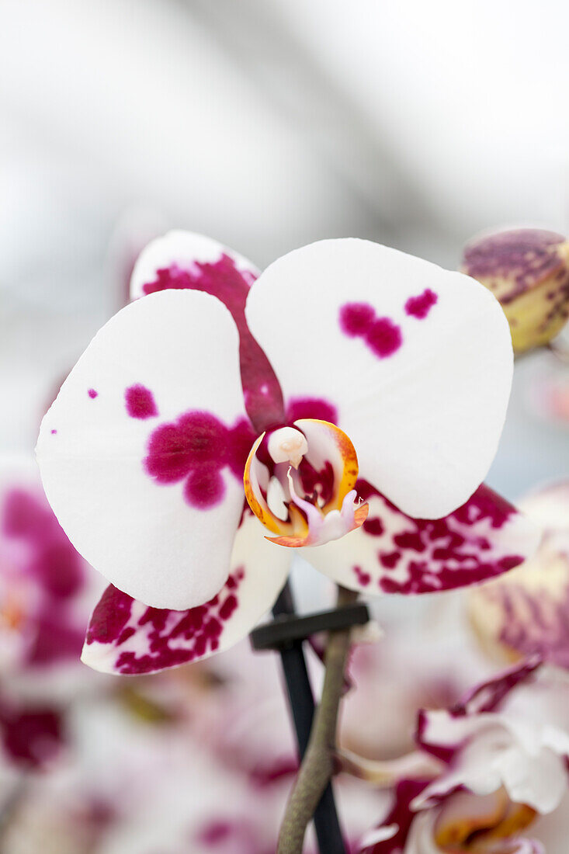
- Distance from the orchid flower at <279, 426> to the white orchid petal at <392, 362> (inches)?
- 1.0 inches.
- How far does the orchid flower at <279, 426> lie from the point of view of this shot (inches)?
- 9.2 inches.
- What depth does the camera see the black plant clip at (inches)?
- 9.8 inches.
